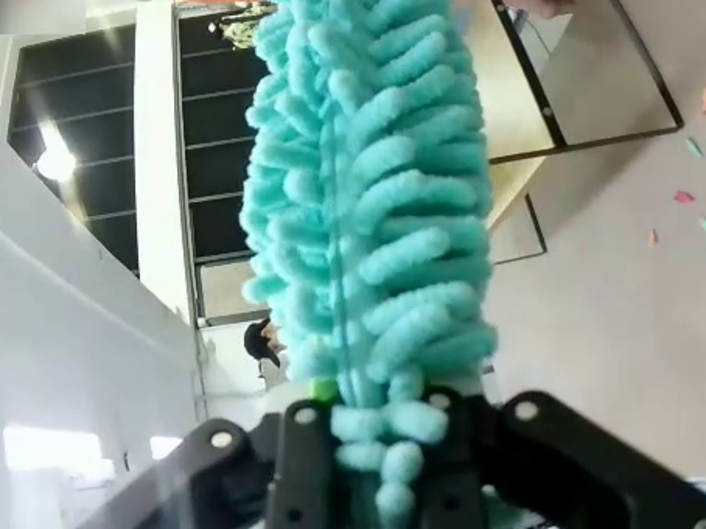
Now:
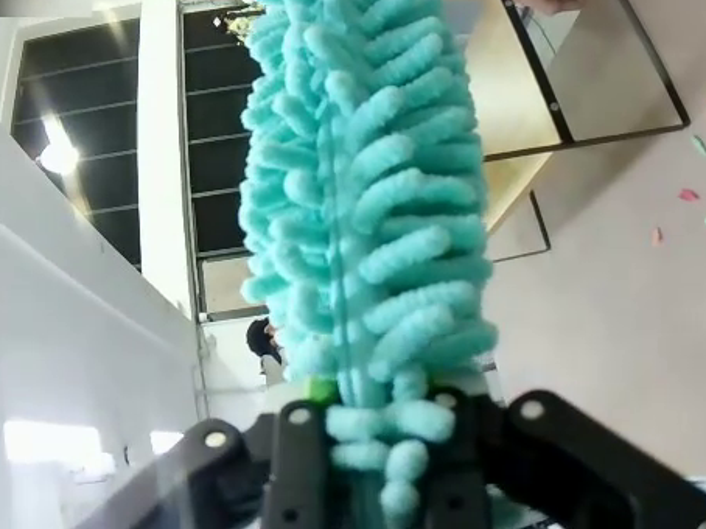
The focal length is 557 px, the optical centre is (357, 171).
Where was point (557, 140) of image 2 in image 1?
[550, 145]
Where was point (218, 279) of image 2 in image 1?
[217, 283]
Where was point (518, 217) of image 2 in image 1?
[514, 220]
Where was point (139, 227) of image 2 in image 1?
[136, 233]
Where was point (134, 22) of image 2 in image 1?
[129, 28]
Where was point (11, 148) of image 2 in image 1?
[8, 155]
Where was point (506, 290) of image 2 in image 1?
[504, 292]
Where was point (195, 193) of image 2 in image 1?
[192, 198]
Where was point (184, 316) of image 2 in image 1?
[182, 321]
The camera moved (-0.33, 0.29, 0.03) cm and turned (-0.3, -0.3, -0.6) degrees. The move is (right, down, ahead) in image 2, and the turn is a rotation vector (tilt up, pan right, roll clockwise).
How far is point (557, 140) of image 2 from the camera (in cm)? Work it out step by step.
Same point in image 1: (550, 145)
Lens distortion: too large to triangulate
Estimated depth: about 48.1 cm
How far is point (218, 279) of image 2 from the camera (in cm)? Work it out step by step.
Same point in image 1: (217, 283)
Lens distortion: small
With the camera's turn undone = (217, 283) rotated by (0.3, 0.3, 0.6) degrees = (219, 278)
Parallax in x = 219 - 218 = 1 px, too small to triangulate
Estimated depth: about 596.5 cm
